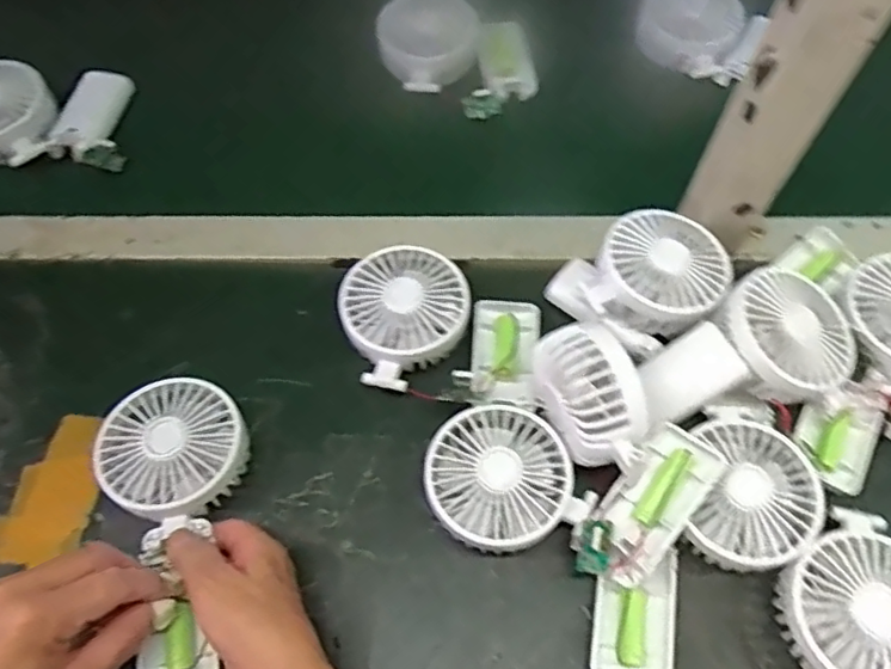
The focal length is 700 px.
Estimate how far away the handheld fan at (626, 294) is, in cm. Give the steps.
Endpoints: (579, 322), (696, 222)
Physical size ≈ 11.1 cm
Size in pixels = √((696 - 579)² + (322 - 222)²) = 154 px
Distance = focal length · physical size / size in pixels = 700 · 11.1 / 154 = 50.5 cm
